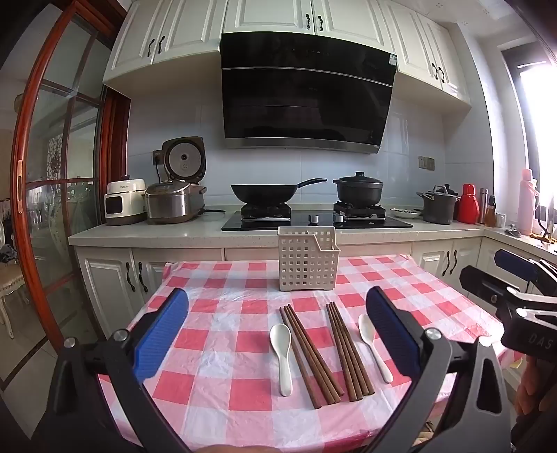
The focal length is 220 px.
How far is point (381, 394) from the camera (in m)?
0.20
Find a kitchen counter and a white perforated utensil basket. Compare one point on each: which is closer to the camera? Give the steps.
Kitchen counter: at (157, 235), depth ≈ 69.9 cm
White perforated utensil basket: at (308, 259), depth ≈ 49.5 cm
Compare the depths: 49.5 < 69.9
Answer: white perforated utensil basket
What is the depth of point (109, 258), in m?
0.69
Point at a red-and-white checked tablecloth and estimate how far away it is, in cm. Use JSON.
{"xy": [216, 390], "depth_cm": 22.5}
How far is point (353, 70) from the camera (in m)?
0.82
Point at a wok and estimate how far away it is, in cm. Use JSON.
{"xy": [265, 193], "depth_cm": 86.5}
